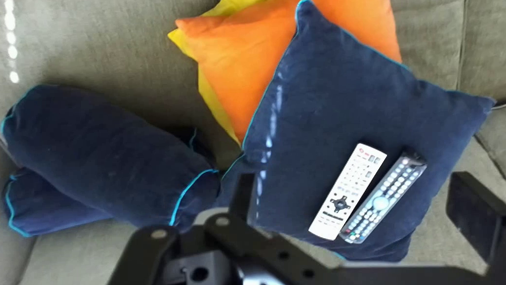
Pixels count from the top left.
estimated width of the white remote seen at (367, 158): 0.052 m
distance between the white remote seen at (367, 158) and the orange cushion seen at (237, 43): 0.304 m
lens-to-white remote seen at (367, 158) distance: 0.575 m
